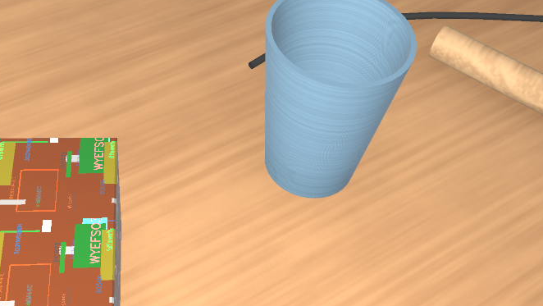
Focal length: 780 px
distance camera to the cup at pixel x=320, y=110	39.6 cm
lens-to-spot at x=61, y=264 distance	33.3 cm
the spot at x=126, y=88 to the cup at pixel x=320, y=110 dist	16.5 cm
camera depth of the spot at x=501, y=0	61.8 cm
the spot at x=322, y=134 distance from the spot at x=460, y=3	25.3 cm
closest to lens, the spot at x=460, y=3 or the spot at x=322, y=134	The spot at x=322, y=134
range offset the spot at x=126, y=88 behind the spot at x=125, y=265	8.4 cm
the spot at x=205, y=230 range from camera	44.5 cm
